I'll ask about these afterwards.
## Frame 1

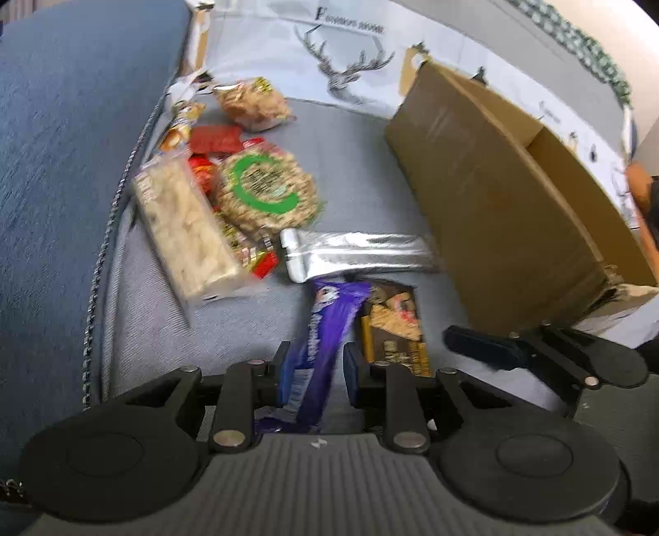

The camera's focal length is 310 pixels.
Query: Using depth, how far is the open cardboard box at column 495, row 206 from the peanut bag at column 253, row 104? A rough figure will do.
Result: 26 centimeters.
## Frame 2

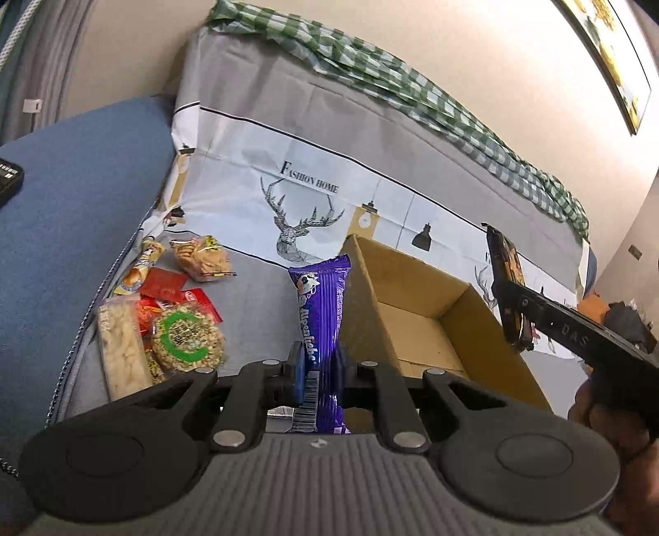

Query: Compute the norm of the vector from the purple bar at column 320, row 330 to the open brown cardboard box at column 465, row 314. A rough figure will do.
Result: 48 centimeters.
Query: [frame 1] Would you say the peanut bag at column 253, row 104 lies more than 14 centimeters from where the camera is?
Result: Yes.
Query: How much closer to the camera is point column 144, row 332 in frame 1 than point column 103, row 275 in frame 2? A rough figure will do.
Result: 12 centimeters.
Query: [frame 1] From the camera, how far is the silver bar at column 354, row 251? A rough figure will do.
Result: 23 centimeters.
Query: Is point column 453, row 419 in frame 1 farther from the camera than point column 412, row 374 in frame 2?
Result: No.
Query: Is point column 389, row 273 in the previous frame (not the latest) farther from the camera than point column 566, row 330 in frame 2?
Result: Yes.
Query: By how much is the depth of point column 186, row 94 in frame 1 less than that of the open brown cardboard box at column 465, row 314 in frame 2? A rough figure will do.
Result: 21 centimeters.
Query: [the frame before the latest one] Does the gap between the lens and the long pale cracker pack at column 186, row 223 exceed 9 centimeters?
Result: Yes.
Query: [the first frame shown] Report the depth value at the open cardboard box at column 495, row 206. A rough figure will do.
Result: 22 centimeters.
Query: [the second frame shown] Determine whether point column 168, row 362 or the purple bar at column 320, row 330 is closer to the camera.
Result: The purple bar at column 320, row 330.
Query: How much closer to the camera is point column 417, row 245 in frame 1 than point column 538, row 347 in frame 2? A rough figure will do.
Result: 56 centimeters.
